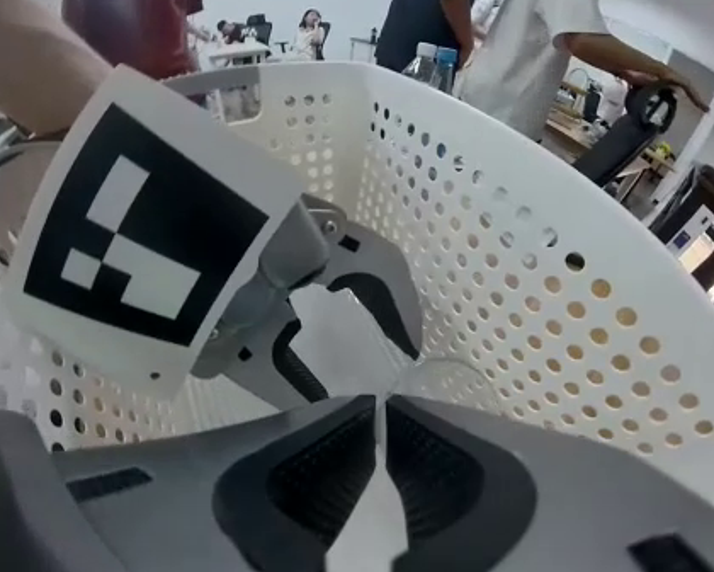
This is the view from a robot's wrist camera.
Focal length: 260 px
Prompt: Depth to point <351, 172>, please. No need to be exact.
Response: About 25 centimeters.

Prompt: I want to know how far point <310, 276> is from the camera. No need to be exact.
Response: It's about 10 centimeters away.

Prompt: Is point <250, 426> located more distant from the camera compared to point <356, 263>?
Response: No.

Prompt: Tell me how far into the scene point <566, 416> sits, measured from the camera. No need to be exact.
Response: Roughly 11 centimeters from the viewpoint.

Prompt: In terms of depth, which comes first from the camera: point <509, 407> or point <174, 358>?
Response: point <174, 358>

